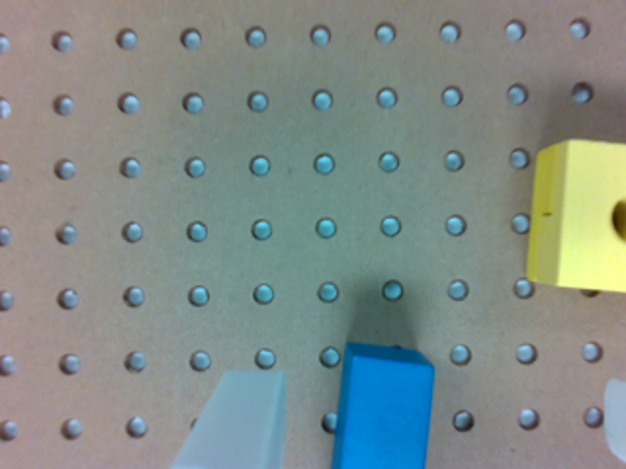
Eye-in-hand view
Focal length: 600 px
**Question:** The point at [235, 36] to the point at [302, 262], how far (cm)? No need to be exact. Leave out the unit.
**Answer:** 9

**Question:** Camera-to-point at [308, 411] range (cm)? No need to be exact. Leave out the unit.
**Answer:** 23

**Question:** How far is the point at [202, 196] located from the point at [376, 366] (cm)? No need to be exact. Leave out the unit.
**Answer:** 9

